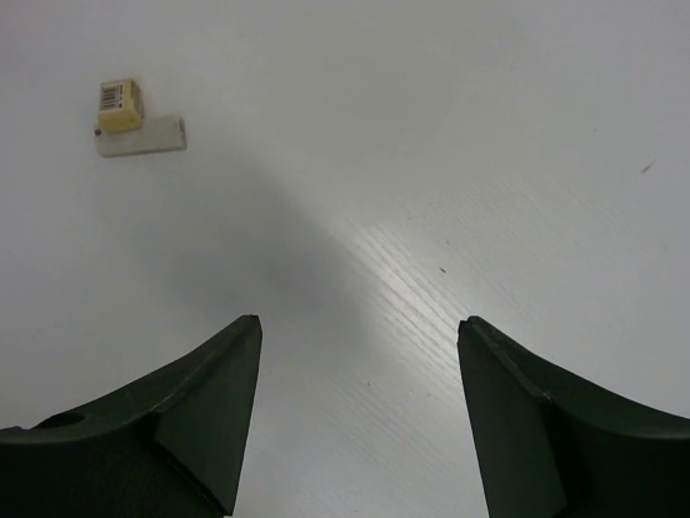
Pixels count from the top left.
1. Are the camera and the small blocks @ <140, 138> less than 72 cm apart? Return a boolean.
True
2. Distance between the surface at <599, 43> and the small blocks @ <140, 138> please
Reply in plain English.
Approximately 31.7 cm.
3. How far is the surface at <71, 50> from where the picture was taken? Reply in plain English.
Estimated at 32.6 cm.
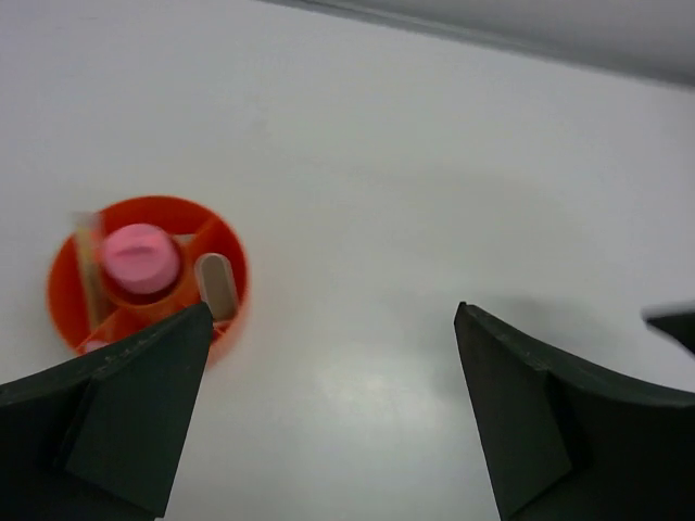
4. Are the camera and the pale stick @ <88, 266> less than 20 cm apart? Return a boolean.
False
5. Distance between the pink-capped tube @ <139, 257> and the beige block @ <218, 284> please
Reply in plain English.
Approximately 8.6 cm.
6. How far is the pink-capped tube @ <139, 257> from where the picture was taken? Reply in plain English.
Estimated at 30.1 cm.
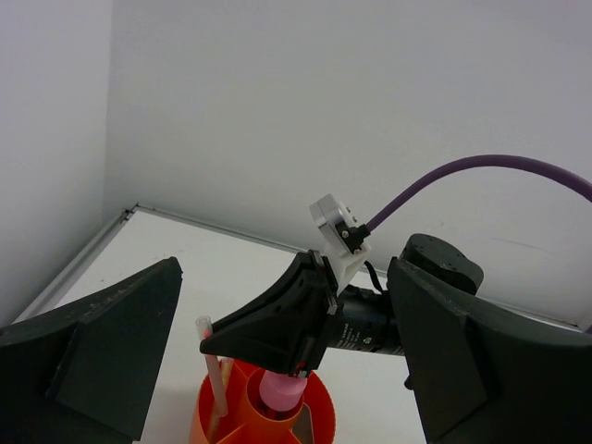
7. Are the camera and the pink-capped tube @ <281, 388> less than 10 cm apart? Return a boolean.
False
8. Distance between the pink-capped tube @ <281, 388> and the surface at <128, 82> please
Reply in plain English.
Approximately 66.7 cm.
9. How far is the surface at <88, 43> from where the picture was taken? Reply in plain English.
Estimated at 61.1 cm.
